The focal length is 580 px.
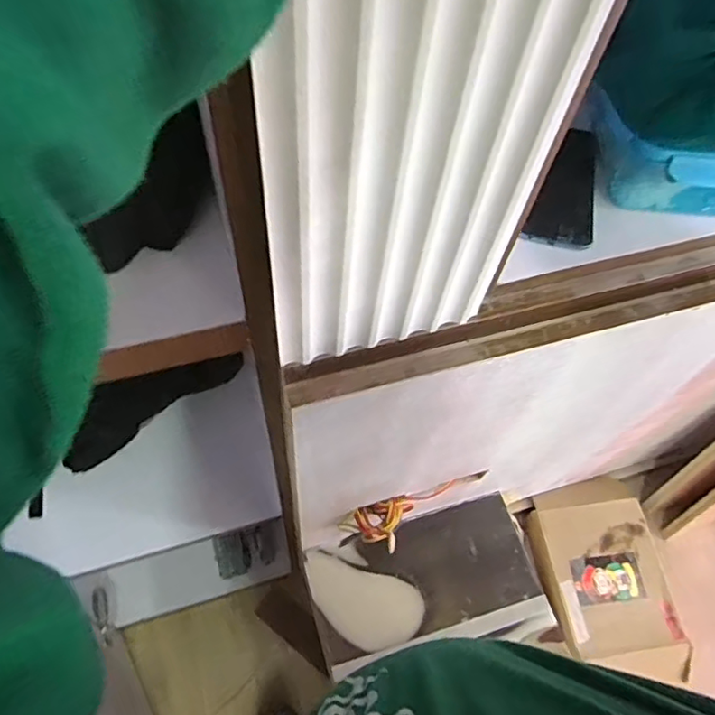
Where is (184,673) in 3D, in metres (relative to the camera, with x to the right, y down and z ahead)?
(-0.374, 0.685, 1.255)

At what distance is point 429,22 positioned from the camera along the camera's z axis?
248mm

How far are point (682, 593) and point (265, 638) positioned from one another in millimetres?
866

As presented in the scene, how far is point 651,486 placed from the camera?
44.41 inches

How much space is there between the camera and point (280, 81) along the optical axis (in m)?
0.249

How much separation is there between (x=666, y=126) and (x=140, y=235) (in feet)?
1.406

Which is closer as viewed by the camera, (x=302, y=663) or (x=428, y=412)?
(x=428, y=412)

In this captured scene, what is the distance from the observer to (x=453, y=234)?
38.4 cm

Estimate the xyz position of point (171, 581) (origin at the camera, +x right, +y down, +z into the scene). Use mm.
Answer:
(-414, 498, 1286)

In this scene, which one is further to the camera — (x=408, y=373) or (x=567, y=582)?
(x=567, y=582)

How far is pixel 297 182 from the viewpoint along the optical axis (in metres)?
0.300

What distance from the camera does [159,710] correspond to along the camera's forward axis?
1.217 meters

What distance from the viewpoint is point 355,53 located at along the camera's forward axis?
24.8 cm

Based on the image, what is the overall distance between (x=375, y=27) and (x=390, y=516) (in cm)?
66.1

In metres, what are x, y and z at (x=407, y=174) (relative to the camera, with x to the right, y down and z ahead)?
(0.028, -0.102, 0.322)

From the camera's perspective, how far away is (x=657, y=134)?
18.95 inches

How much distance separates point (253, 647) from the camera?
131.1 cm

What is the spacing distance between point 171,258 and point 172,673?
44.99 inches

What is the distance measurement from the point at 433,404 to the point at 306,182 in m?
0.287

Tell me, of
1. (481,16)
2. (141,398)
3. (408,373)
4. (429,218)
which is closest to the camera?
(481,16)

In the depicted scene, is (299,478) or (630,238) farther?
(299,478)

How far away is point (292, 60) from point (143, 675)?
1.379 m

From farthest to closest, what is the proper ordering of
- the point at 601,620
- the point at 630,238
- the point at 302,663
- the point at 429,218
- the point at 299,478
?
the point at 302,663 > the point at 601,620 > the point at 299,478 > the point at 630,238 > the point at 429,218
